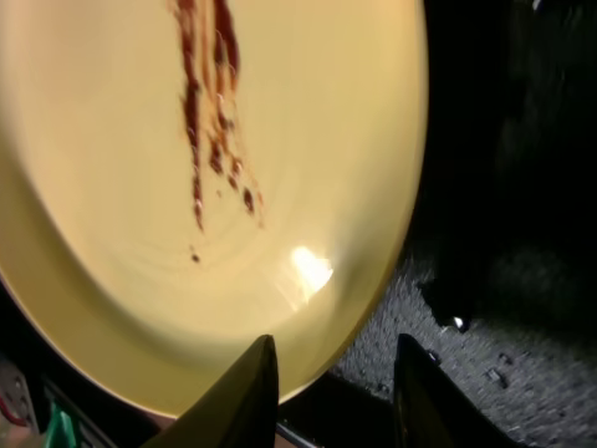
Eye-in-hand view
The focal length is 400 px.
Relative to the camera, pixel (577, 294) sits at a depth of 81 millimetres.
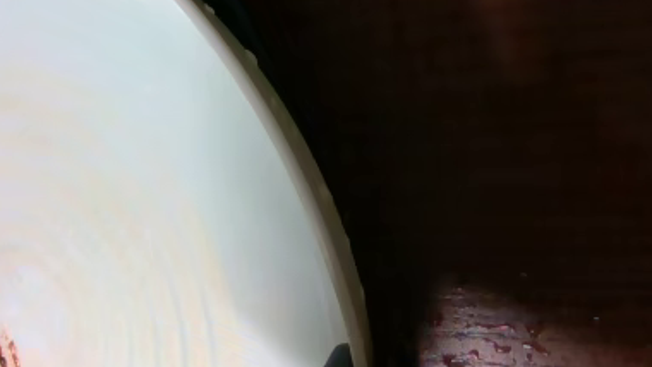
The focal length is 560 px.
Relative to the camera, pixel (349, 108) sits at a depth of 118 millimetres.
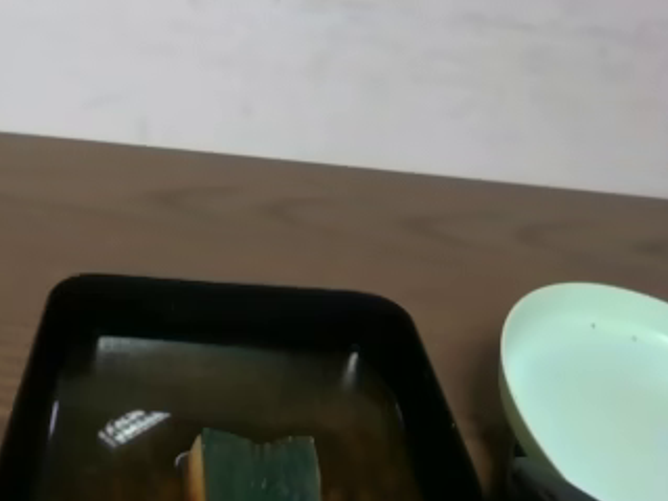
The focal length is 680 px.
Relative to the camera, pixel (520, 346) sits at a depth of 369 millimetres.
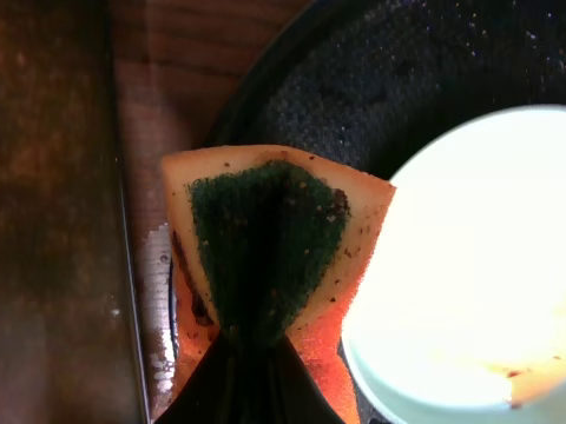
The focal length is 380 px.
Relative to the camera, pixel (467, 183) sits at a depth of 220 millimetres.
